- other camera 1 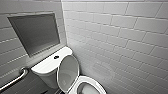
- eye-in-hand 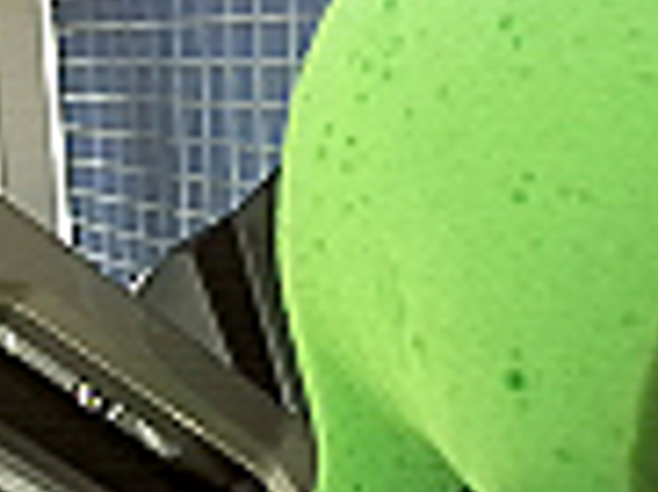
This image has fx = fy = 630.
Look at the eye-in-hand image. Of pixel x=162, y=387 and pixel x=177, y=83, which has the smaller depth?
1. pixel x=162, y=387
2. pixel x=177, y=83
1
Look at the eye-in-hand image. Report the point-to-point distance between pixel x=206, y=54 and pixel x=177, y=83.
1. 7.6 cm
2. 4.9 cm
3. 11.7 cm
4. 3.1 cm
1
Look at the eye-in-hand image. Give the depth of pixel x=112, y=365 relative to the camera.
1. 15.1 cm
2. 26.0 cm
2
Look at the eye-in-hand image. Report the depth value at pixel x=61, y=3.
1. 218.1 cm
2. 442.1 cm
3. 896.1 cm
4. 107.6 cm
4
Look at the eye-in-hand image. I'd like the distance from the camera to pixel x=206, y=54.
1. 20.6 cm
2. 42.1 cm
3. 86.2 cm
3
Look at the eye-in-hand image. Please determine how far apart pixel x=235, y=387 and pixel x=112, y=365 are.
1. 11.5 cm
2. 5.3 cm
2
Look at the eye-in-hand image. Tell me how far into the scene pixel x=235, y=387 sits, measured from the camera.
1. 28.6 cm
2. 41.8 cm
1
